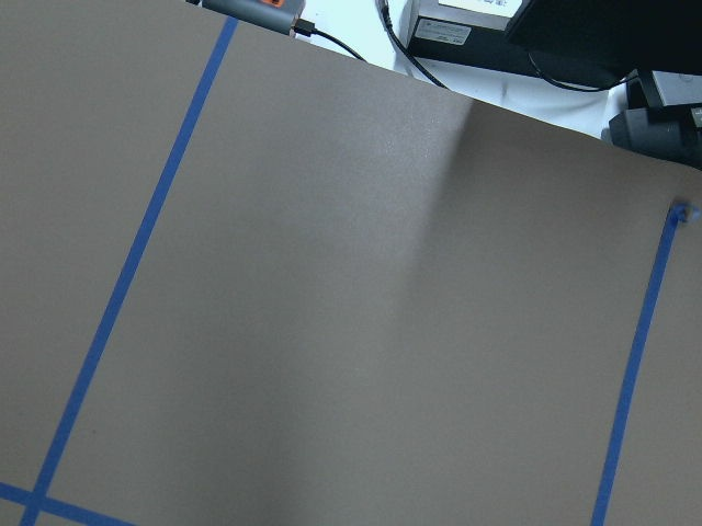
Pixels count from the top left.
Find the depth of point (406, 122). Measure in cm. 42.1
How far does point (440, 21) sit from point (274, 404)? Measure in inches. 14.8
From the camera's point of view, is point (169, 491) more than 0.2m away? yes
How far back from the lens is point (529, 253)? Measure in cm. 41.2
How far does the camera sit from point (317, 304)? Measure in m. 0.394
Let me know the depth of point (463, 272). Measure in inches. 16.0
